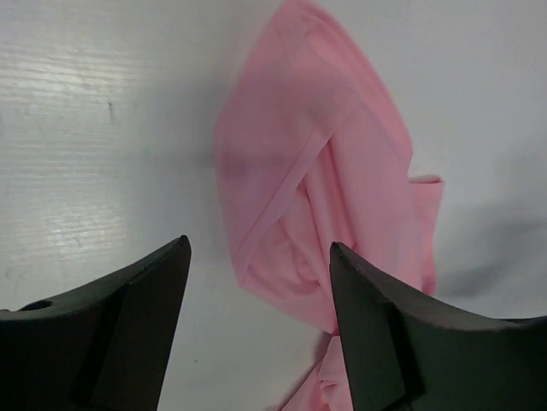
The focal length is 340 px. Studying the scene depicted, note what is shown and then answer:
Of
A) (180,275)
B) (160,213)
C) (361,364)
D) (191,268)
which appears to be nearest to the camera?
(361,364)

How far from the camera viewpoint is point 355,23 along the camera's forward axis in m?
0.26

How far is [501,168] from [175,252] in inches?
14.68

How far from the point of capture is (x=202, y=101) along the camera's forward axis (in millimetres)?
241

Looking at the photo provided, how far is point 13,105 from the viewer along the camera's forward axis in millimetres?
205

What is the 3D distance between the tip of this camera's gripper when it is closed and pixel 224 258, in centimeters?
14.0

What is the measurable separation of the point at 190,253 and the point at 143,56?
0.476 feet

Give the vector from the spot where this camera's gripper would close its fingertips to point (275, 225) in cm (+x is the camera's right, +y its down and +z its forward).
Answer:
(0.9, -0.3, 13.4)

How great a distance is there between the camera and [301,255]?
11.77 inches

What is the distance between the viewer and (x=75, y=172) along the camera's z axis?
0.23 meters

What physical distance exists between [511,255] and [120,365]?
469mm

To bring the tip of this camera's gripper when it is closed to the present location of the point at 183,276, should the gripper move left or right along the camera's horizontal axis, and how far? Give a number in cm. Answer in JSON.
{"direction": "left", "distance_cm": 3.2}

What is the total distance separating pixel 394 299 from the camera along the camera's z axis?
3.31 inches

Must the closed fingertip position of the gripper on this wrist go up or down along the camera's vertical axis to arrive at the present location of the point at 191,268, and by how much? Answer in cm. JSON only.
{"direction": "down", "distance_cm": 3.2}

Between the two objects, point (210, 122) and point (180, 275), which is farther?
point (210, 122)

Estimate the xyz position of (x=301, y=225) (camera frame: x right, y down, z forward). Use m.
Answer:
(0.025, 0.015, 0.288)

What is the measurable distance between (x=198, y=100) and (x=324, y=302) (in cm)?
21.0

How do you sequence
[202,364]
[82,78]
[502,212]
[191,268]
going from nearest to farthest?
[82,78] < [191,268] < [202,364] < [502,212]

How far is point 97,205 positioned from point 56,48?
10.3cm

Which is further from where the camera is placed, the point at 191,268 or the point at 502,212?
the point at 502,212

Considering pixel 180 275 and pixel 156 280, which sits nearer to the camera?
pixel 156 280

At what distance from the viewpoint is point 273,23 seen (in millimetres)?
241

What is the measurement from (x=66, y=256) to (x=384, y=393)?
0.24 metres

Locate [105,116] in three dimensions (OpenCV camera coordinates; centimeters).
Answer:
(-11.2, -6.1, 22.3)

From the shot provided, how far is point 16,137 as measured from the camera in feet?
0.69

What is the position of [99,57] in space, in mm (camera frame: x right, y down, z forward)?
(-111, -96, 212)

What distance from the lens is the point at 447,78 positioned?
30.3 centimetres
